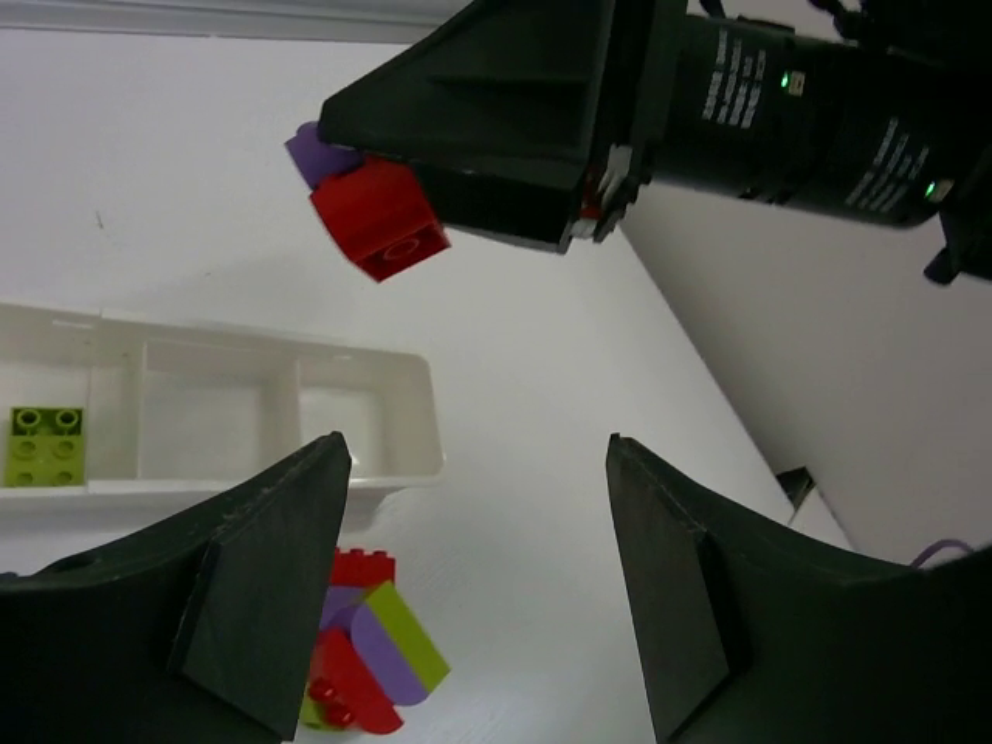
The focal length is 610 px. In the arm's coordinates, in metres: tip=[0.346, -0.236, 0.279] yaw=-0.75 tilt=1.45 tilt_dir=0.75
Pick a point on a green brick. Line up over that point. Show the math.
Green brick: pixel (383, 600)
Spot straight below the gripper: (224, 620)
Gap right in the picture ≈ 0.072 m
Gap up in the picture ≈ 0.009 m
Picture right, in the arm's axes = (cos(yaw), sin(yaw)) = (cos(-0.75), sin(-0.75)) = (0.732, -0.682)
Picture up, in the arm's axes = (-sin(yaw), cos(yaw)) = (0.682, 0.732)
Move = gap right · picture right + gap up · picture up = 0.072 · (0.732, -0.682) + 0.009 · (0.682, 0.732) = (0.059, -0.043) m
Target = tip + move = (0.346, -0.236) + (0.059, -0.043) = (0.405, -0.279) m
Distance to move = √(0.059² + (-0.043)²) = 0.073 m
Lined up before moving (within 0.02 m)? 0.073 ≥ 0.02, so no
